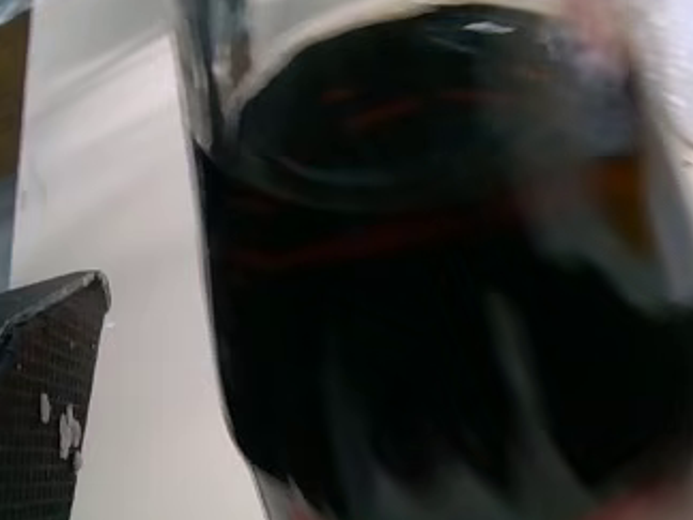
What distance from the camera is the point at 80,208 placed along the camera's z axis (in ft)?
0.972

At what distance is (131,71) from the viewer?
13.85 inches

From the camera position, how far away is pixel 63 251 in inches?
11.10

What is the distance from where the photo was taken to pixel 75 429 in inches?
3.43

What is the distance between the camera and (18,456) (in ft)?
0.233

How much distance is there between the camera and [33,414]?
0.075m
